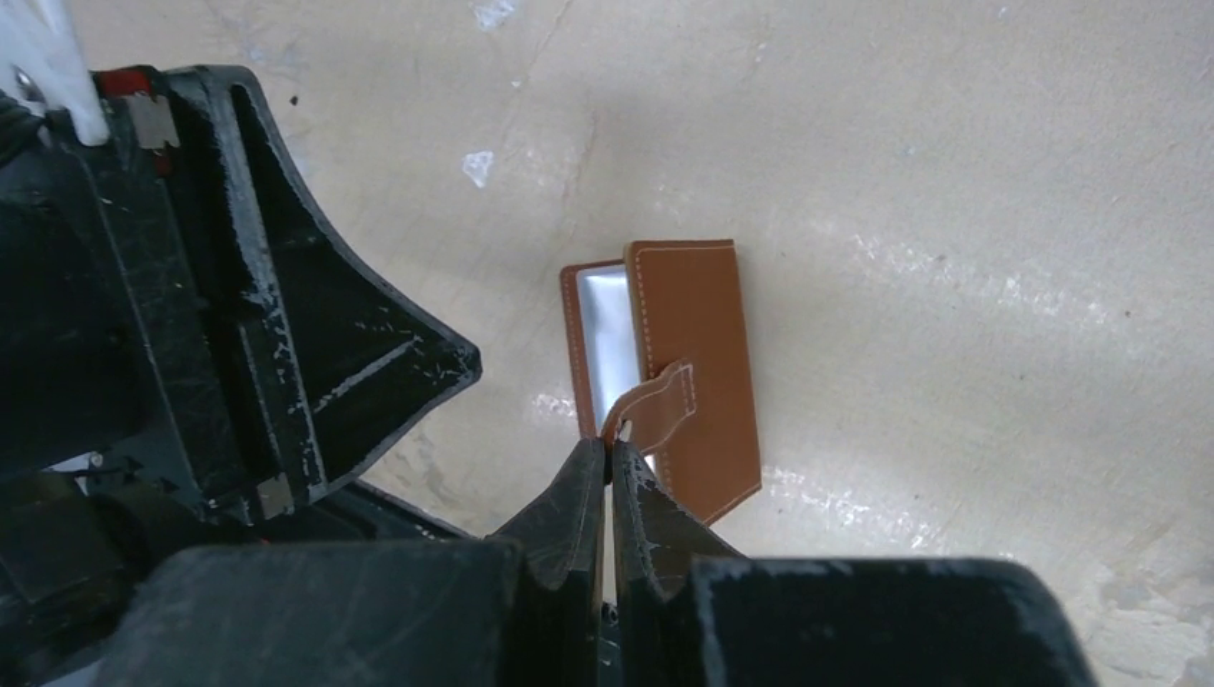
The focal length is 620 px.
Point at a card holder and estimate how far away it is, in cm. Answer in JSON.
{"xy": [654, 321], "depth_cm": 21.3}
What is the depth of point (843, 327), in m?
0.259
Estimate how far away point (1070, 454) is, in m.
0.241
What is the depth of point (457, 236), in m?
0.305
